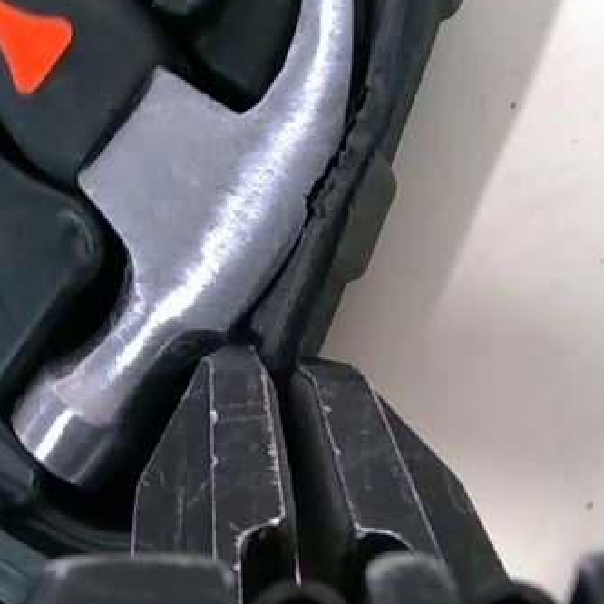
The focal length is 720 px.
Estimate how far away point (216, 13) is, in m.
0.115
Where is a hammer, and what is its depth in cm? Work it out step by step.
Location: (200, 184)
Opposite edges: (115, 135), (286, 260)
Span in pixels = √((286 − 115)² + (260 − 135)²) = 212 px
Physical span ≈ 3.4 cm
Depth = focal length × physical span / span in pixels = 720 × 3.4 / 212 = 11.5 cm
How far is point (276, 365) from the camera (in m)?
0.101
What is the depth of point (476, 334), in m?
0.121
